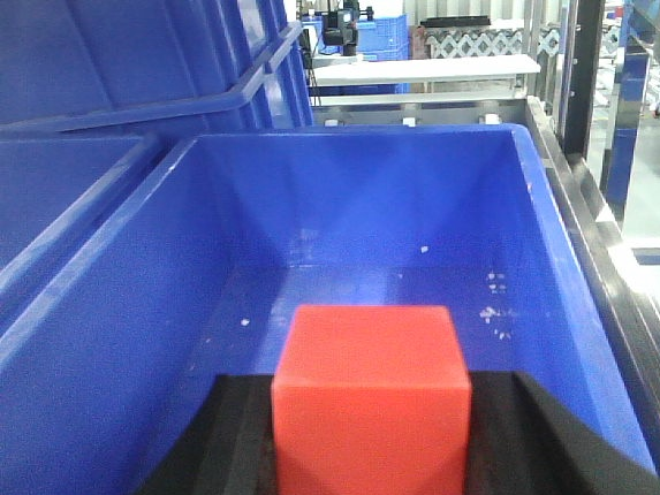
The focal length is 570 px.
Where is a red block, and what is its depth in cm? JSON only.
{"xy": [371, 413], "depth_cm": 10.1}
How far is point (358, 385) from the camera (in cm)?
9.9
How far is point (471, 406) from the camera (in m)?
0.102
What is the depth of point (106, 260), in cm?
41.9
